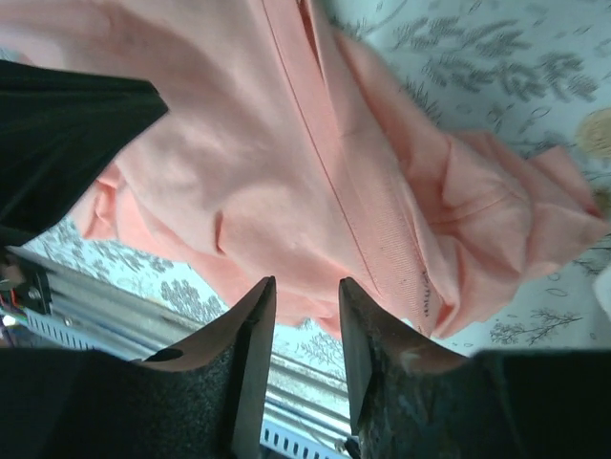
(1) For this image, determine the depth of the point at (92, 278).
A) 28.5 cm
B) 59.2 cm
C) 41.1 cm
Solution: C
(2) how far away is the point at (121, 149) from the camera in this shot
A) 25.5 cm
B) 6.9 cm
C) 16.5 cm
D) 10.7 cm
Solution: C
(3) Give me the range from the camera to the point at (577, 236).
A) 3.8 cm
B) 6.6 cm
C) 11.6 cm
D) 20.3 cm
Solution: D
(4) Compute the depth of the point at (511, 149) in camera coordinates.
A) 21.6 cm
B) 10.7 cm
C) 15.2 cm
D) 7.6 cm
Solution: A
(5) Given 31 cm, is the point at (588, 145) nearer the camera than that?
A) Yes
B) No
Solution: A
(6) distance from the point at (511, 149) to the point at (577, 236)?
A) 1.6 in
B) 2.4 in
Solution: B
